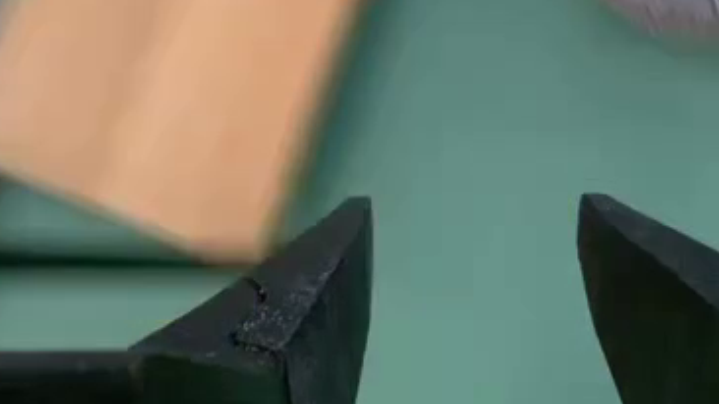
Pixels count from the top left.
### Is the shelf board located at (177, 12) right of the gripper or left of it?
left

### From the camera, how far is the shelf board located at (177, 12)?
31.1 cm

